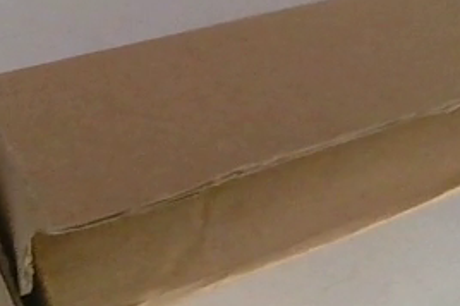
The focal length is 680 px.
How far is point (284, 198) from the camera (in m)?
0.154
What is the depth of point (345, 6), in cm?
16.6
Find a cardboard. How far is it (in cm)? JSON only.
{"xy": [138, 174], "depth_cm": 12.4}
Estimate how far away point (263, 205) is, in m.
0.151
